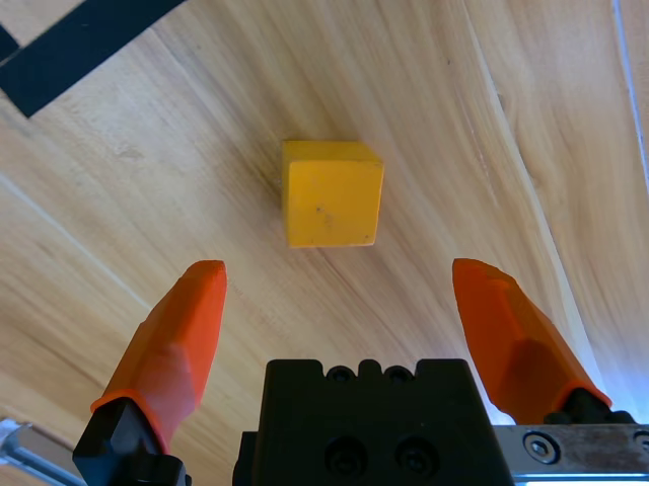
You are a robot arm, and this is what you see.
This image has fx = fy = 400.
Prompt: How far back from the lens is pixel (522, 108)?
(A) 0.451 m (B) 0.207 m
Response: B

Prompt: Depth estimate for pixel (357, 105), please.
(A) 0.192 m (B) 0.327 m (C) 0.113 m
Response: A

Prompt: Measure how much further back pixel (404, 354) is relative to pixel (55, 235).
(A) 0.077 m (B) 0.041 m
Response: A

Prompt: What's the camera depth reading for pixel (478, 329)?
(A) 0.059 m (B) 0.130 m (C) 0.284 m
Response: B

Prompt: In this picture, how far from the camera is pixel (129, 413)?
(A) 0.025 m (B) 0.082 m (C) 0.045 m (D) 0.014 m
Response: B

